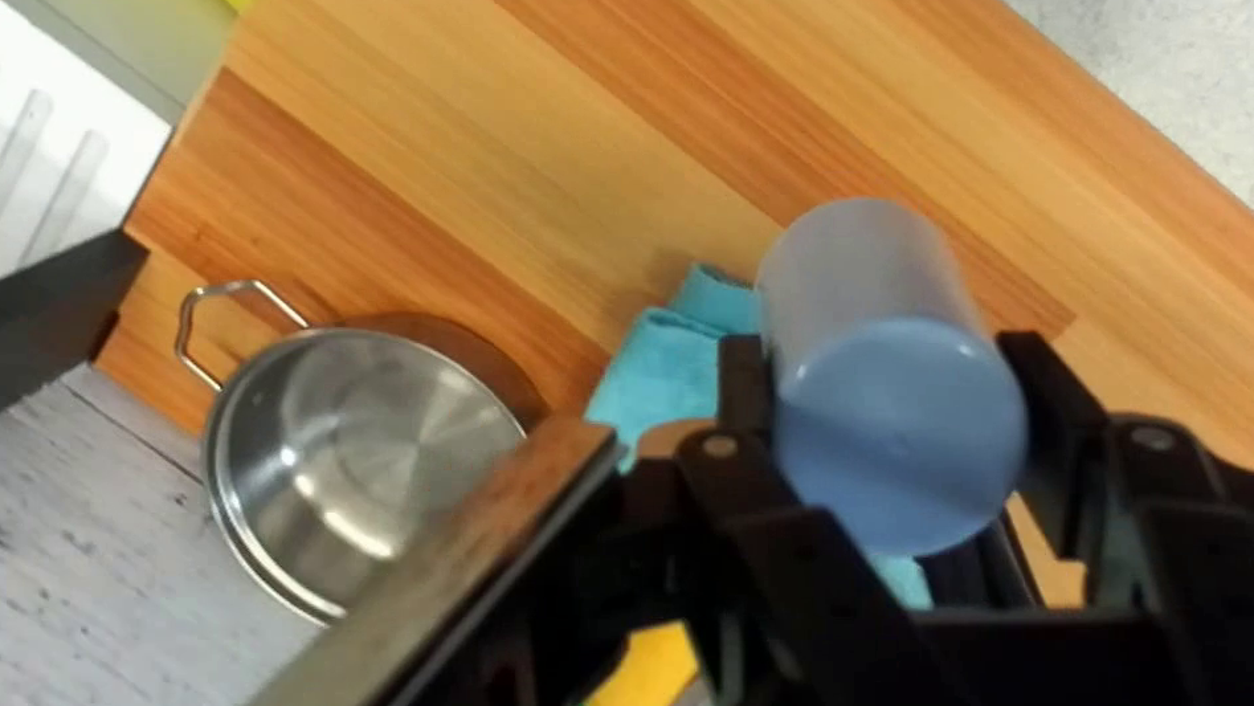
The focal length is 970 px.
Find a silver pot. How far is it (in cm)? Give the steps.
Location: (371, 413)
Edges: (212, 505), (410, 314)
Span in pixels = √((410 − 212)² + (505 − 314)²) = 275 px
Physical span ≈ 7.7 cm
Depth = focal length × physical span / span in pixels = 970 × 7.7 / 275 = 27.2 cm
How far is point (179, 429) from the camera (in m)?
0.300
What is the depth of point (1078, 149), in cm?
24.4
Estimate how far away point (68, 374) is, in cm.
29.0
